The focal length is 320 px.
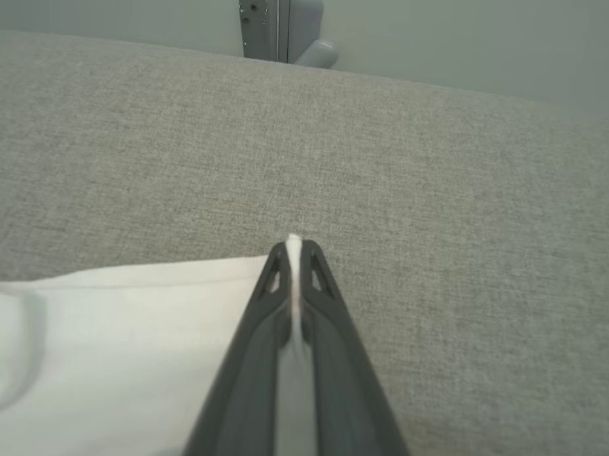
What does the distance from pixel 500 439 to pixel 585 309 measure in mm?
56

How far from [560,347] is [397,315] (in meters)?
0.05

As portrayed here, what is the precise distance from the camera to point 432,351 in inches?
4.06

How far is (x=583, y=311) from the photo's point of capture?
0.11 meters

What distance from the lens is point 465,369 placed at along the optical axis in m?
0.10

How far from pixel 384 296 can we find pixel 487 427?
4.5 centimetres

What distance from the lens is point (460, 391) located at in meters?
0.10

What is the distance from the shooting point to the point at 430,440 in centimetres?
8.9

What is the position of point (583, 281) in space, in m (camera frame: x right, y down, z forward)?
(0.099, 0.019, 0.118)

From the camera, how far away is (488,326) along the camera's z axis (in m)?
0.11

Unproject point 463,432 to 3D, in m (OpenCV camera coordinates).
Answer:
(0.044, 0.057, 0.091)

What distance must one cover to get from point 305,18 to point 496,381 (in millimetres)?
372

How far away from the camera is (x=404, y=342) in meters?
0.10

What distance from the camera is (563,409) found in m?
0.10

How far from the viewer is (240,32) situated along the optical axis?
1.178ft

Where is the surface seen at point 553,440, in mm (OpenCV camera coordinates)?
(71, 61, 94)

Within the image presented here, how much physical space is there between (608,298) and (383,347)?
3.32 inches

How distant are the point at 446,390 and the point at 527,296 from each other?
4.6cm
